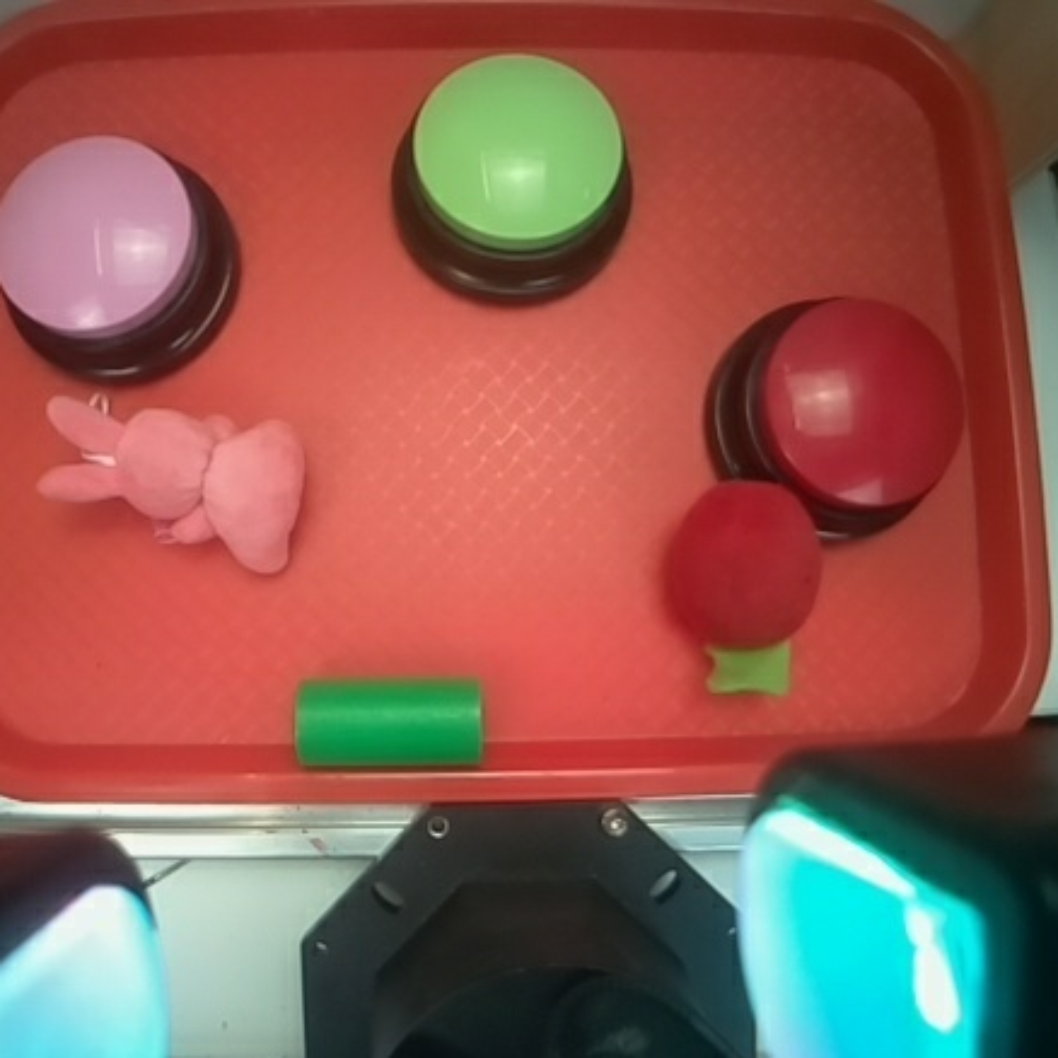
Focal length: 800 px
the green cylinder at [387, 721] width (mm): 28
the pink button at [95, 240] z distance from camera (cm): 26
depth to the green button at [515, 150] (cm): 26
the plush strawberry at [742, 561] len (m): 0.07
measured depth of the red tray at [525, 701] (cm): 28
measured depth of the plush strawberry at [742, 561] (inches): 10
